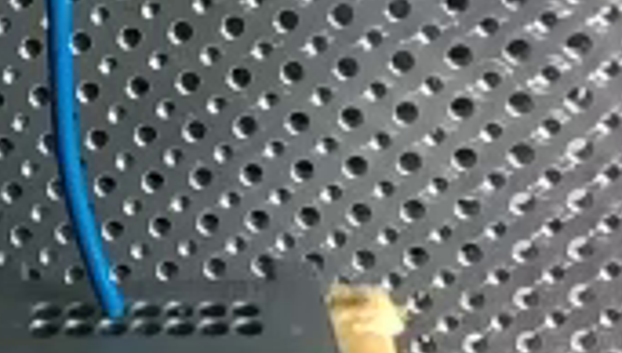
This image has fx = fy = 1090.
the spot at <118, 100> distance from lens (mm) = 422
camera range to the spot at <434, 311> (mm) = 450
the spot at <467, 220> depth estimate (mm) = 435
